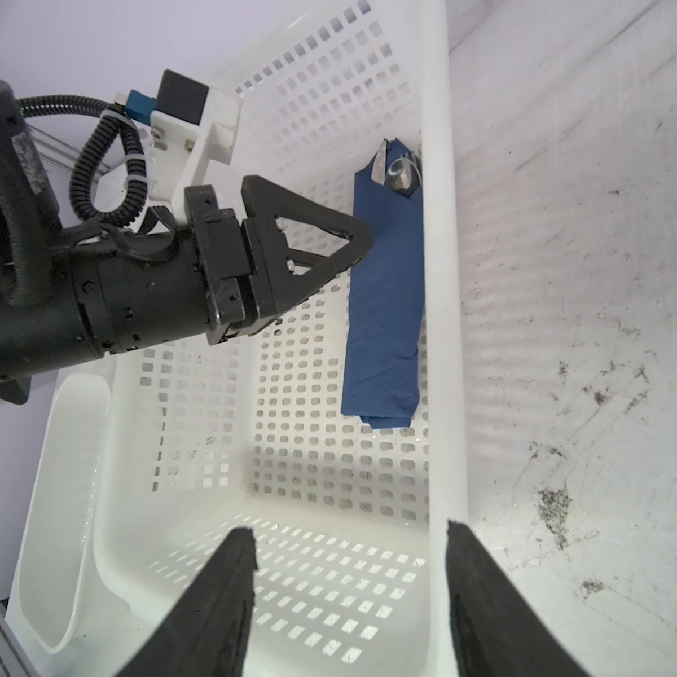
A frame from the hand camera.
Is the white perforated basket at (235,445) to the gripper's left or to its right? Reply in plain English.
From what I can see, left.
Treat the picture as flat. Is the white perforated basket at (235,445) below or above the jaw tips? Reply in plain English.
The white perforated basket at (235,445) appears above the jaw tips in the picture.
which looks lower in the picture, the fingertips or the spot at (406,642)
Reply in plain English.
The spot at (406,642) is lower in the picture.
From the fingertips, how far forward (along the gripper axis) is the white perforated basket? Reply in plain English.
0.202 m ahead.
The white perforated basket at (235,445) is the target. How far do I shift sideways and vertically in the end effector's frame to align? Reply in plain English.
Move 0.095 m left and 0.157 m down.
